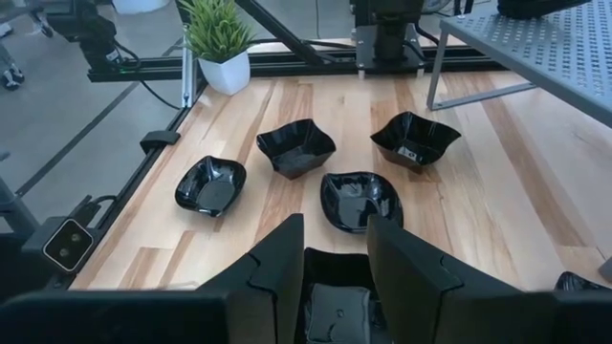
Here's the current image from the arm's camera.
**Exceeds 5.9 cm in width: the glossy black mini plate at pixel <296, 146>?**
Yes

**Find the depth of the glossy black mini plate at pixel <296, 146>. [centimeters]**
Approximately 43.9 cm

